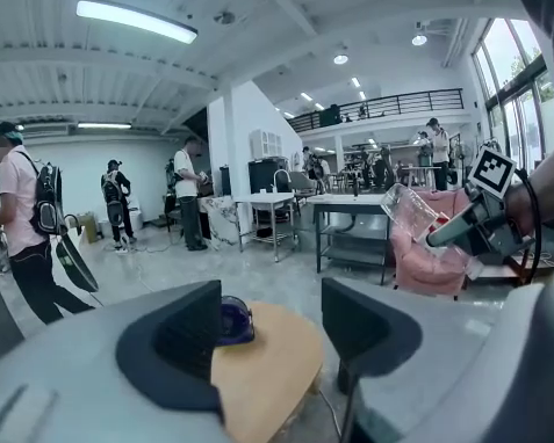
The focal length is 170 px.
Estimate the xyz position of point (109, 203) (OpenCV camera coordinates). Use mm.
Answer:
(-3177, -239, 2551)

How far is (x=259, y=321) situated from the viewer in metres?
0.709

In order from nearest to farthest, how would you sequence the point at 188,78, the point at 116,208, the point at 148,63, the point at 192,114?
the point at 148,63 < the point at 188,78 < the point at 116,208 < the point at 192,114

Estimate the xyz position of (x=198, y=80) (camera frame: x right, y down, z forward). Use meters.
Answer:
(-1.272, -2.241, 2.120)

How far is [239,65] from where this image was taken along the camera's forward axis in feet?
6.607

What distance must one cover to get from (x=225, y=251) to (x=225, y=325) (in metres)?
2.120

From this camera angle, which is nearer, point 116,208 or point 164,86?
point 164,86

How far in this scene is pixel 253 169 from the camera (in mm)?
2700

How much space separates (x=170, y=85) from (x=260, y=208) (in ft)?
9.162

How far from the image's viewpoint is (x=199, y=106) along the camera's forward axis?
9.437 feet

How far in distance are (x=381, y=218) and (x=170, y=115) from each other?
479.6cm

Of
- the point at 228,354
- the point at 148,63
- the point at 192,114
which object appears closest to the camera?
the point at 228,354

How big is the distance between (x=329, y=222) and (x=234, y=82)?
8.238 ft

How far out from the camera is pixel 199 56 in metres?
1.681

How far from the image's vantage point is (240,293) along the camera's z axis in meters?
1.601

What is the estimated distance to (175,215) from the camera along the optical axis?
13.181 feet

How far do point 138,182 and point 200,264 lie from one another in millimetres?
3758

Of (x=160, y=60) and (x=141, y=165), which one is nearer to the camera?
(x=160, y=60)

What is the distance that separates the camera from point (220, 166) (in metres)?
3.294

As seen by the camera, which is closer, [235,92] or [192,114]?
[235,92]

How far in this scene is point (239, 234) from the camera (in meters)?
2.480

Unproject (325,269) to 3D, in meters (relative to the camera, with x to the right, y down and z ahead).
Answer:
(0.535, 0.537, 1.911)

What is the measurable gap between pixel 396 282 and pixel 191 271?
210.0 centimetres
